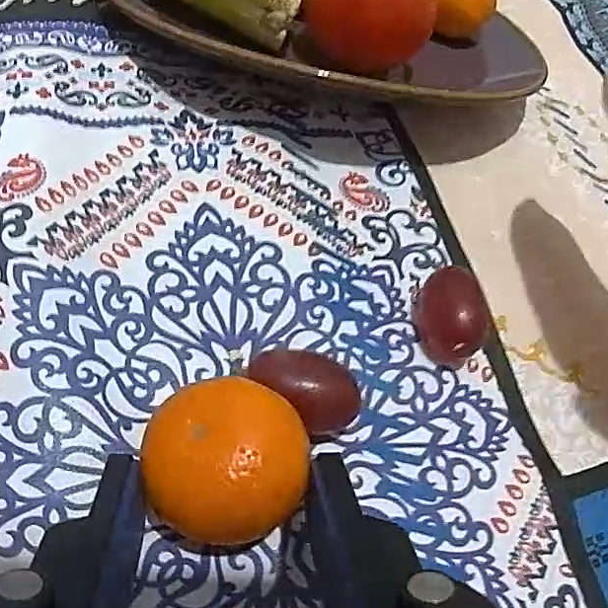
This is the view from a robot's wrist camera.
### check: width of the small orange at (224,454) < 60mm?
yep

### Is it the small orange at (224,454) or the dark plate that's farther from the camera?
the dark plate

